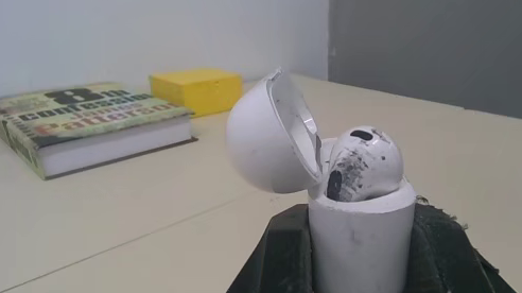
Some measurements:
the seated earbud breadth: 0.014 metres
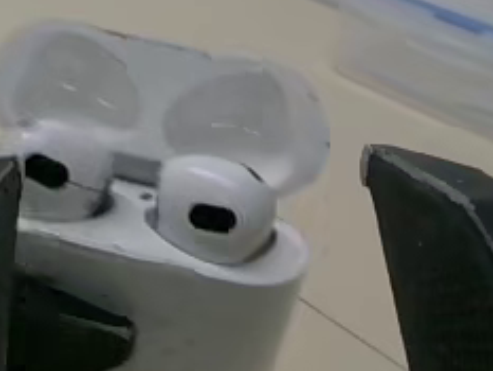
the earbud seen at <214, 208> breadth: 0.017 metres
